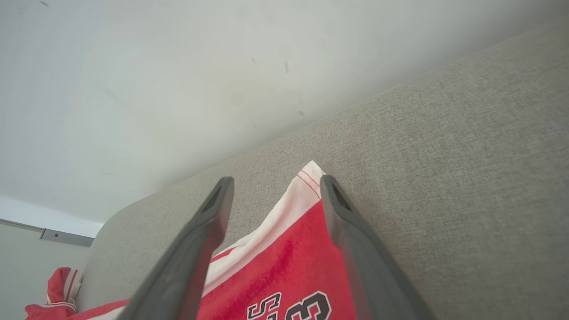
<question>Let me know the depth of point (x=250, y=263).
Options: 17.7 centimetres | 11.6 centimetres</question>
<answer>17.7 centimetres</answer>
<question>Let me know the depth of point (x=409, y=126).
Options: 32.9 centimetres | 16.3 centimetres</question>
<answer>16.3 centimetres</answer>
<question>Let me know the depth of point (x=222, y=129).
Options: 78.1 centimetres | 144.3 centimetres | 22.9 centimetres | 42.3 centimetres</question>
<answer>42.3 centimetres</answer>
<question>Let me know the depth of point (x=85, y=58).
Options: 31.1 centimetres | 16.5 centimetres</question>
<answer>31.1 centimetres</answer>
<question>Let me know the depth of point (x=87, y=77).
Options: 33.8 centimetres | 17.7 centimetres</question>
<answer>33.8 centimetres</answer>
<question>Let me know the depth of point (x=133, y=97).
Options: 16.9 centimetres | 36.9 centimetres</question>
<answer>36.9 centimetres</answer>
